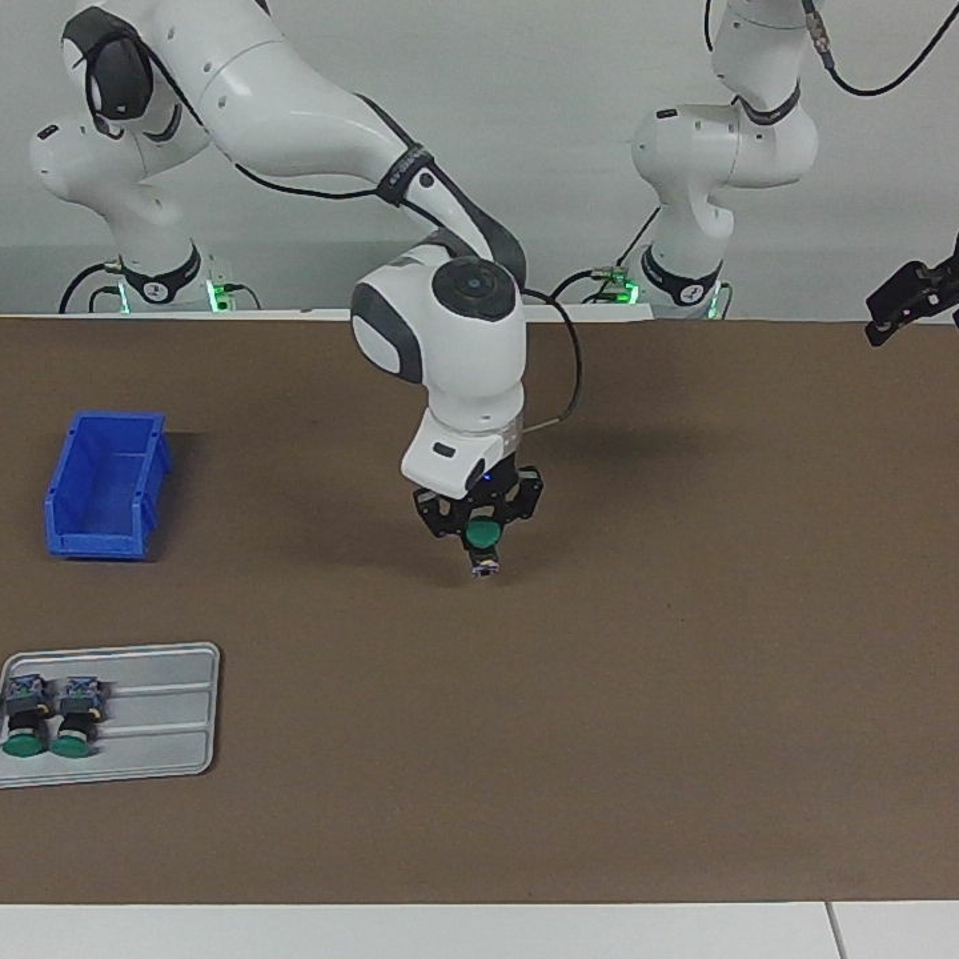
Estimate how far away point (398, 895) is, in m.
0.78
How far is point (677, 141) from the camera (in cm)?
110.8
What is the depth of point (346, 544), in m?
1.01
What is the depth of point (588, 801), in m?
0.84
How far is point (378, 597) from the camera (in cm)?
97.0
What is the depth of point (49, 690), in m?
0.89
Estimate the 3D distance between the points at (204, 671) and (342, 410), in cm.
40.6
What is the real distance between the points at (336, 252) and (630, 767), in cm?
140.8
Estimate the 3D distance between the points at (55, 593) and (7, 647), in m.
0.08
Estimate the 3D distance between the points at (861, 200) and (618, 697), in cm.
150.1
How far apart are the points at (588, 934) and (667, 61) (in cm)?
149.7
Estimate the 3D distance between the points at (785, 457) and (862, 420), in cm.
14.4
